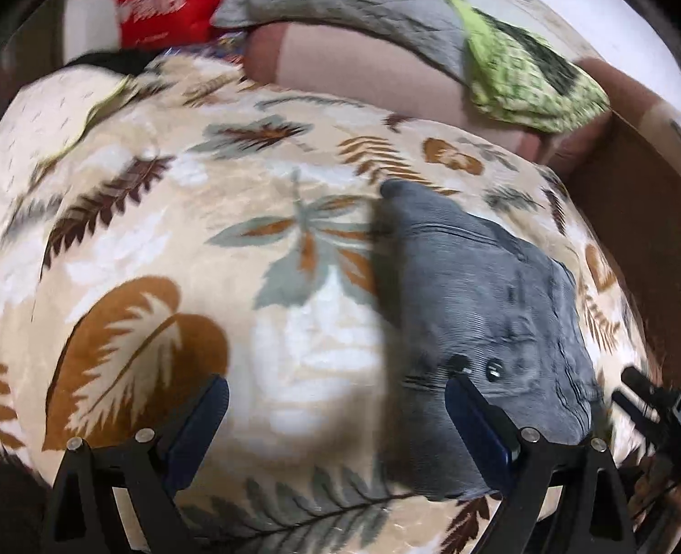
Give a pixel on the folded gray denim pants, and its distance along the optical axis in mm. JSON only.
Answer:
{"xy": [486, 305], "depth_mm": 155}

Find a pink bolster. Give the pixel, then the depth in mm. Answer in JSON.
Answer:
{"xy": [363, 73], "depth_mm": 496}

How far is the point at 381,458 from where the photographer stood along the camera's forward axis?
0.134m

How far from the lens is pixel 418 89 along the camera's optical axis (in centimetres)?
51.8

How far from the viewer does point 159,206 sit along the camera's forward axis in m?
0.206

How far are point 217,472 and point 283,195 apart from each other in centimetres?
22.3

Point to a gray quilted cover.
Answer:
[336, 13]

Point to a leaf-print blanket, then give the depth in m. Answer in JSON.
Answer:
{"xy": [163, 241], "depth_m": 0.185}

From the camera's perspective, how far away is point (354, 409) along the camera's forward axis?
0.148 m

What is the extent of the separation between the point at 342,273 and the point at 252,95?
41.9 centimetres

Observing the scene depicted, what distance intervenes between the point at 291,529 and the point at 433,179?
391 mm

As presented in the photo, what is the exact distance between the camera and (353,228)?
0.244 m

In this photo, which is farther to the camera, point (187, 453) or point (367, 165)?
point (367, 165)

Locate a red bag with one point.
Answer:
(153, 13)

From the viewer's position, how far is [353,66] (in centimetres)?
48.7

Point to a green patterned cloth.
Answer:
[526, 81]

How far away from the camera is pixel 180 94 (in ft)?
1.052

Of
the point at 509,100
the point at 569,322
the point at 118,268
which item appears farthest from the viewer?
the point at 509,100

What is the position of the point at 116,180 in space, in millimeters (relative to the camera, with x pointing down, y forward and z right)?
(-102, 200, -221)

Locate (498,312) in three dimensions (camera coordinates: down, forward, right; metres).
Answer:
(0.021, 0.154, 0.099)

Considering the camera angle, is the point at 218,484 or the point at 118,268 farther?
the point at 118,268

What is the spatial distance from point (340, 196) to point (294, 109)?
0.791 ft

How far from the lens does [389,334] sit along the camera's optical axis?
187 millimetres
